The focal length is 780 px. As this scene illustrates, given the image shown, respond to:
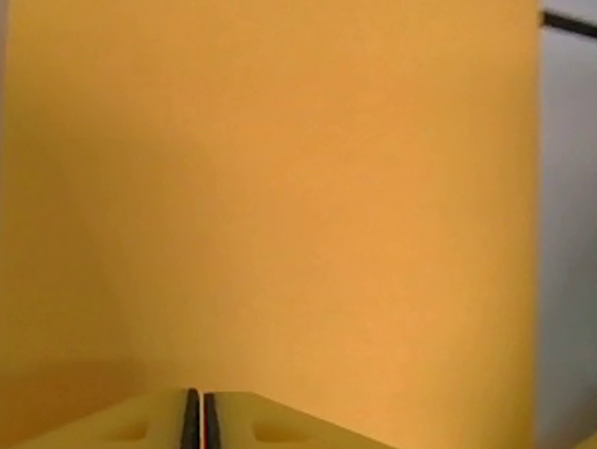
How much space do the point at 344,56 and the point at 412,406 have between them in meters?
0.06

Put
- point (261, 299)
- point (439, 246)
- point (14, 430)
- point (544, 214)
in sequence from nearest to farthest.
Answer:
1. point (14, 430)
2. point (261, 299)
3. point (439, 246)
4. point (544, 214)

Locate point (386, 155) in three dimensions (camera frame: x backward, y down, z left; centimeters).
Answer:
(-13.4, -1.2, -1.4)

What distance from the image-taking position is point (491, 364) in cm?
14.7

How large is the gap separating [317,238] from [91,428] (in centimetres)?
5.4

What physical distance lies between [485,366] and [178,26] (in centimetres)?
8.0

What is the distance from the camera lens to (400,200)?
13.5 cm

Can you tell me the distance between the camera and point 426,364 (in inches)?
5.41

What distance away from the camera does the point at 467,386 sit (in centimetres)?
14.3

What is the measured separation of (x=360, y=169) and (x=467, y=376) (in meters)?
0.04

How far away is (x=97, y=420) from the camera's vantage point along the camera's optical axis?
0.271 ft

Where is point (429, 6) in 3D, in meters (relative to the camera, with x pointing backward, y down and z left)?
(-0.141, -0.039, -0.023)

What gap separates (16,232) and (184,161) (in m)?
0.03

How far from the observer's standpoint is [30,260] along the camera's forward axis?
9.8 centimetres

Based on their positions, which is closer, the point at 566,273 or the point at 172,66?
the point at 172,66

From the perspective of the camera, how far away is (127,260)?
0.11 m

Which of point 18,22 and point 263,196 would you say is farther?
point 263,196

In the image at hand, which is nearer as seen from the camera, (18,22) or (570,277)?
(18,22)

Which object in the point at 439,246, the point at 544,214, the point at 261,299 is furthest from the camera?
the point at 544,214

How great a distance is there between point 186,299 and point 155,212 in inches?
0.52

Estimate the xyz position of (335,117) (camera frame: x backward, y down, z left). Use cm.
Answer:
(-12.8, -1.7, -0.6)

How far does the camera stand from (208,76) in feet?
0.38

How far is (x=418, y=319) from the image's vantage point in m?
0.14
